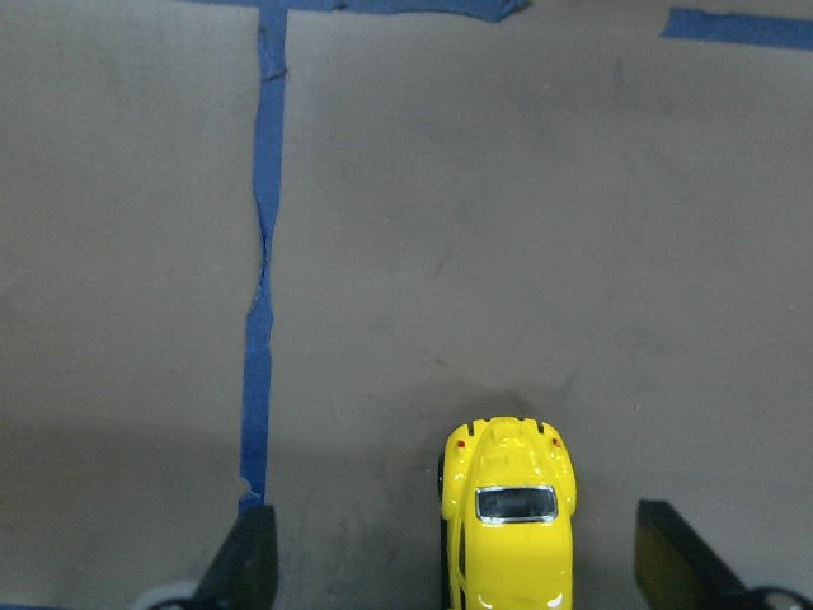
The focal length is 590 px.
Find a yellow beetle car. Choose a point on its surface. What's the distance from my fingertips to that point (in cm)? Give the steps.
Where the fingertips would meet: at (453, 522), depth ≈ 16.0 cm
Yellow beetle car: at (506, 479), depth ≈ 19.3 cm
Forward = object depth - fingertip depth = 19.3 - 16.0 = 3.3 cm
Right of the fingertips ≈ 2.0 cm
Down from the fingertips ≈ -0.1 cm
Distance = √(forward² + right² + down²) = √(3.3² + 2.0² + (-0.1)²) = 3.9 cm
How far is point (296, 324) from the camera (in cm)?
21.6
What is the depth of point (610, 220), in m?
0.211
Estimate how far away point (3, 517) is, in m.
0.225
